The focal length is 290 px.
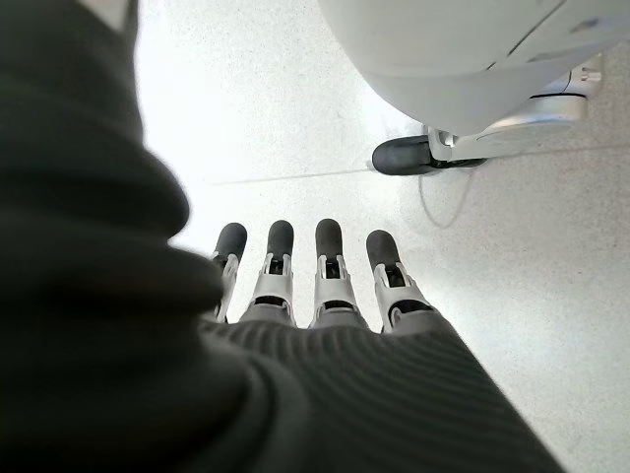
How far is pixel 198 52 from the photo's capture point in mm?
595

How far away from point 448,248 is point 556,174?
0.553 ft

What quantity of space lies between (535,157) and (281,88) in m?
0.422

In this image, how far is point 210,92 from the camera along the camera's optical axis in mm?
596

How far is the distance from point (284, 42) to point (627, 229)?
0.599 meters

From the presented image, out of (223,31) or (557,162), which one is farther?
(223,31)

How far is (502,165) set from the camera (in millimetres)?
417

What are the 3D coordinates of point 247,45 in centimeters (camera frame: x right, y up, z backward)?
(-8.1, 37.0, -56.6)

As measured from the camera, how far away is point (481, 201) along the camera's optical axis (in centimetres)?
43.0

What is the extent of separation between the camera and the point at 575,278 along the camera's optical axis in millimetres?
408

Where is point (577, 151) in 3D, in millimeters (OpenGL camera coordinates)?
(387, 117, -389)

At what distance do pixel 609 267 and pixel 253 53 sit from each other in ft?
2.187

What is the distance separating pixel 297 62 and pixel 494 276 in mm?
487

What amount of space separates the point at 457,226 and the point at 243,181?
0.388m

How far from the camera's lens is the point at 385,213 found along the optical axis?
48.8 cm

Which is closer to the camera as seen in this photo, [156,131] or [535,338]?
[535,338]

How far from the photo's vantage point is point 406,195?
0.464 meters

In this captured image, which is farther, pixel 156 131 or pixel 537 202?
pixel 156 131

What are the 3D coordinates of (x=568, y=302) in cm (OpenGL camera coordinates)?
(39.8, -9.2, -41.4)

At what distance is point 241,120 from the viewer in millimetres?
583

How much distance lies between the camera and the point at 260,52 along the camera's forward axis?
560mm
